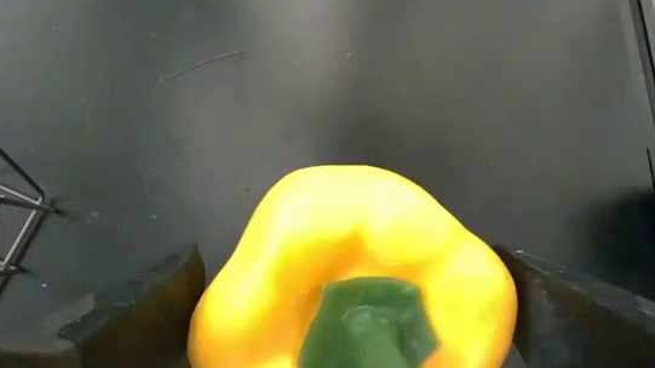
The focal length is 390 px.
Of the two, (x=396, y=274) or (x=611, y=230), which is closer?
(x=396, y=274)

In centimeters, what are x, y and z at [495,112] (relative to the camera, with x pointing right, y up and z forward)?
(7.3, 3.1, 17.2)

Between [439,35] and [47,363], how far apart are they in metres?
0.178

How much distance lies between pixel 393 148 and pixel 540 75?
78 millimetres

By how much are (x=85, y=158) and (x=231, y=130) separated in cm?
5.7

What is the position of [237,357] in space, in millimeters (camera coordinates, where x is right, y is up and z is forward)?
(-18, -35, 78)

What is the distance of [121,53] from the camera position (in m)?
0.158

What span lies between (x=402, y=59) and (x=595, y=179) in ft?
0.323

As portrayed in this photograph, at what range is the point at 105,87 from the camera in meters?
0.154

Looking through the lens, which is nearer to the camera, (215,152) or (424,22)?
(215,152)

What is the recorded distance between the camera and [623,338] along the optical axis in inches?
2.65

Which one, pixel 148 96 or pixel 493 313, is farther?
pixel 148 96

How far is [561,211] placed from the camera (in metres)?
0.166

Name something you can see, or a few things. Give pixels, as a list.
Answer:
- yellow pepper [353, 279]

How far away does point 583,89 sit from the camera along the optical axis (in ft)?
0.589

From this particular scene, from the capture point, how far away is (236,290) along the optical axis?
81 mm

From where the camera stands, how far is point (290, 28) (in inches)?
6.64

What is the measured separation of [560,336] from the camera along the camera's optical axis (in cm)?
8.1
